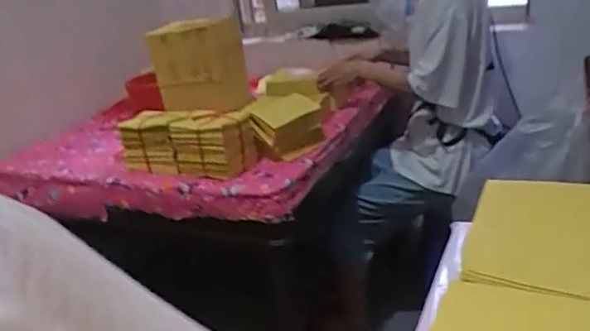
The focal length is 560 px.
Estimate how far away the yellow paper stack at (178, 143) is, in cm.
139.7
